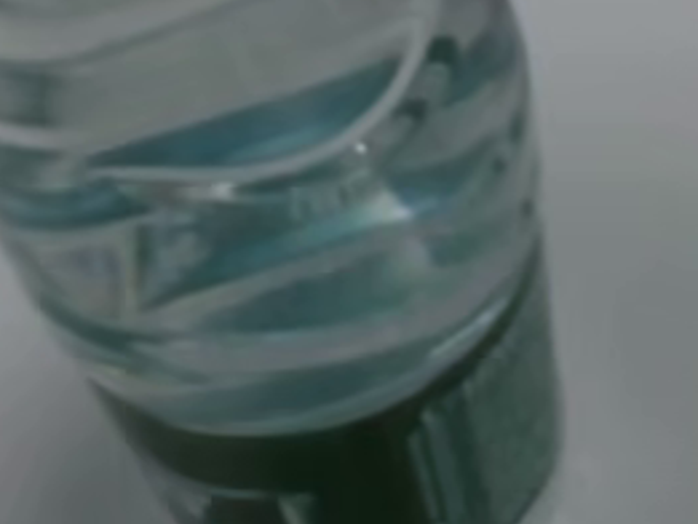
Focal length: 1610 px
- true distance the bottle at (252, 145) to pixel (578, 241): 0.145 m.
